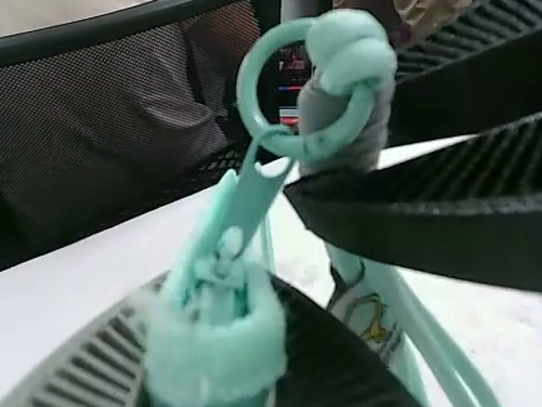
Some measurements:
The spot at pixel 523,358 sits 35.3 cm from the camera.
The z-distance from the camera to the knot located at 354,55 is 10.4 cm.
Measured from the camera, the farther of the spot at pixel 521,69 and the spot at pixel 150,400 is the spot at pixel 521,69.
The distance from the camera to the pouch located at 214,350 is 10.1 cm.
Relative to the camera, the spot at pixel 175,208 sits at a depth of 56.5 cm.
